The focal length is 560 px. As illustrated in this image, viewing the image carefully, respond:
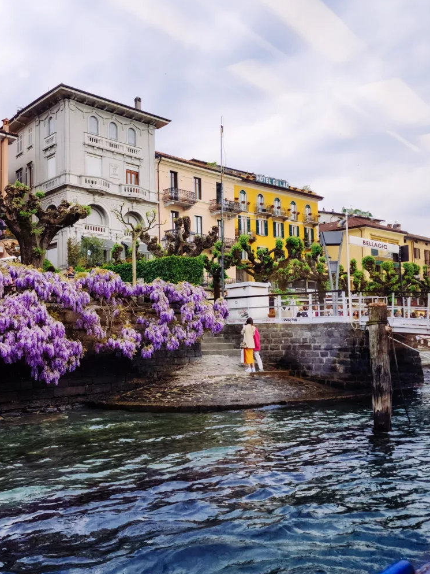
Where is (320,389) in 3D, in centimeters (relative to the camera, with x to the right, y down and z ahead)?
(323, 314, 1705)

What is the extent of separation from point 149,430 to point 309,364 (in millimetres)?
8831

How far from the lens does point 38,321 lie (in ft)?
46.0

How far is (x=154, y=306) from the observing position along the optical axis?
56.0 ft

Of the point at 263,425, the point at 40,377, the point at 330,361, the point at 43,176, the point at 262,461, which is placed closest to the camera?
the point at 262,461

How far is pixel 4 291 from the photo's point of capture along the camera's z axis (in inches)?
560

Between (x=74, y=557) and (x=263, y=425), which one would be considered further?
(x=263, y=425)

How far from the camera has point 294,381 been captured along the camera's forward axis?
57.2 ft

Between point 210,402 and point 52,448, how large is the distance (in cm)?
506

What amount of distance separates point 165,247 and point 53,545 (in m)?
36.1

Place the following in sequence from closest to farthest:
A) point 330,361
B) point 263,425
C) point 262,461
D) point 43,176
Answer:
point 262,461 → point 263,425 → point 330,361 → point 43,176

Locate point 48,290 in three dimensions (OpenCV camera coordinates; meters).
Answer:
(-4.32, 0.09, 14.43)

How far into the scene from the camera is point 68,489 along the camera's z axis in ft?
24.2

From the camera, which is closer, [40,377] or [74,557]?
[74,557]

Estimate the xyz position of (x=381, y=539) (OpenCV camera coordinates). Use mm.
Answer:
(1678, 2531, 5620)

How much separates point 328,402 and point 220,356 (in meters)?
5.48

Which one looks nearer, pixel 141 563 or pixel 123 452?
pixel 141 563

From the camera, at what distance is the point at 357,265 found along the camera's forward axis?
5708 centimetres

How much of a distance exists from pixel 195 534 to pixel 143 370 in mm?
11582

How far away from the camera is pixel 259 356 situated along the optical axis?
734 inches

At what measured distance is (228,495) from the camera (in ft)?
23.1

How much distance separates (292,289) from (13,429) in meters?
40.6

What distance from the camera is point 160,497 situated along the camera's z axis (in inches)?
276
